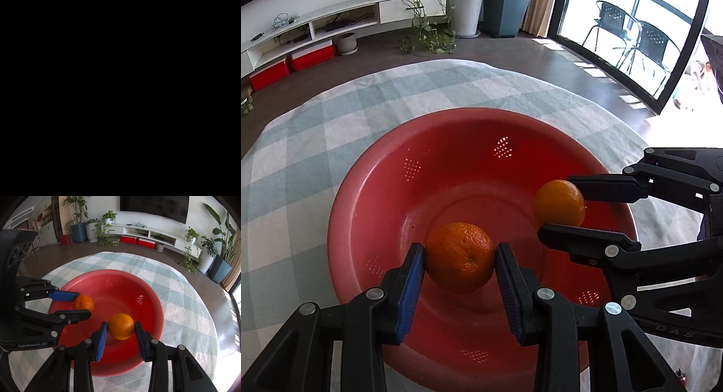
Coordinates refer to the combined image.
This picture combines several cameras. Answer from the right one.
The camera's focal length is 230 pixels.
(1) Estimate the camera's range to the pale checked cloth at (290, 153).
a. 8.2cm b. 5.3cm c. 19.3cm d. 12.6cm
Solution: c.
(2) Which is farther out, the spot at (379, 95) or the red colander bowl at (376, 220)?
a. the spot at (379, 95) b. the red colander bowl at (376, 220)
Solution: a.
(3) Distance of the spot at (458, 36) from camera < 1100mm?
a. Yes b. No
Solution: b.
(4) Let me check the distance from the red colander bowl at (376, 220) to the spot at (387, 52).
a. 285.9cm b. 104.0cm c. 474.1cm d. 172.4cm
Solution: d.
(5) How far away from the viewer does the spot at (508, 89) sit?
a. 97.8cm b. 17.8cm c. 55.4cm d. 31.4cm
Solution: d.
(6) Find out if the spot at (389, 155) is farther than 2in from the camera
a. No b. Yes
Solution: b.
